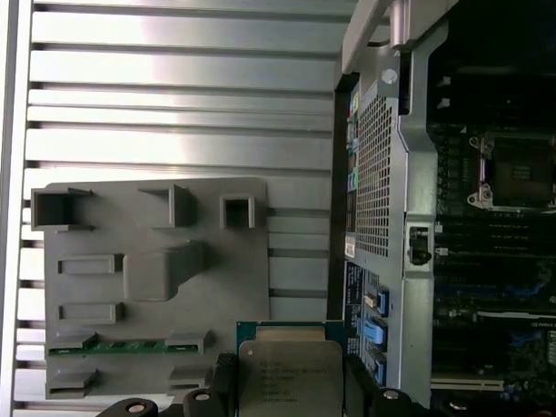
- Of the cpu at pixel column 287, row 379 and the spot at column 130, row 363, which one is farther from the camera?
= spot at column 130, row 363
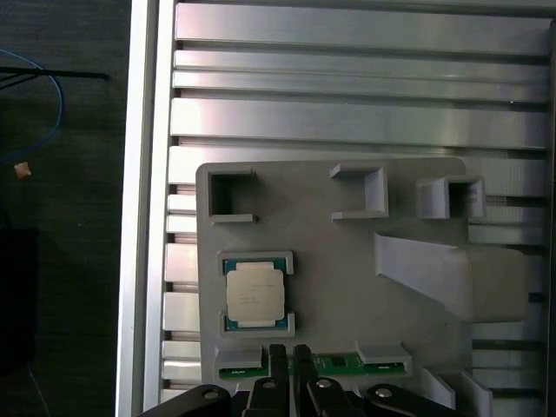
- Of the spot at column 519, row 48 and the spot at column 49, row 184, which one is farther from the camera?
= spot at column 49, row 184
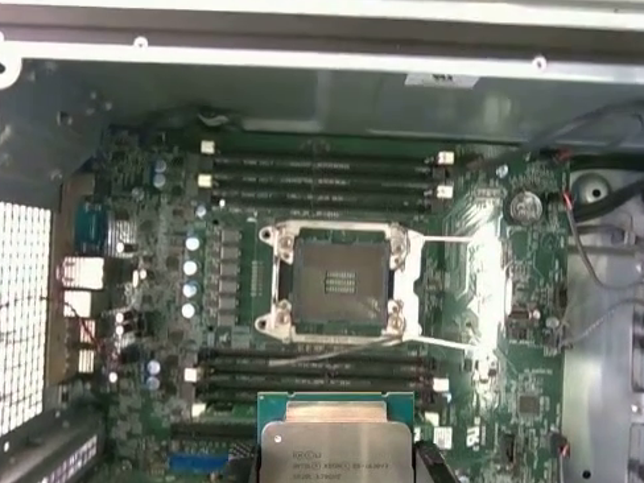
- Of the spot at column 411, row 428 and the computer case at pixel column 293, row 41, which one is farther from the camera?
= computer case at pixel column 293, row 41
